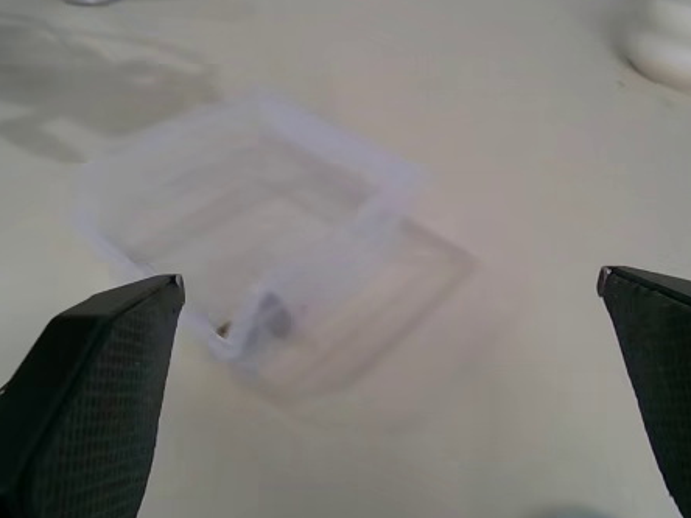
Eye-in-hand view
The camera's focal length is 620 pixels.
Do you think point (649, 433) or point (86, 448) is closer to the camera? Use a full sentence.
Of the two, point (649, 433) and point (86, 448), the one nearest the camera is point (86, 448).
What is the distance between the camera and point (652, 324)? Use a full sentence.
In this image, the depth of point (652, 324) is roughly 88 millimetres.
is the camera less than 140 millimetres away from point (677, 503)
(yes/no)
Yes
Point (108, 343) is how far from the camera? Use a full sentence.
From where the picture was taken, point (108, 343) is about 74 millimetres away.
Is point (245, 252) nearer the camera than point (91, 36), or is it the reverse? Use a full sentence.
Out of point (245, 252) and point (91, 36), closest to the camera is point (245, 252).
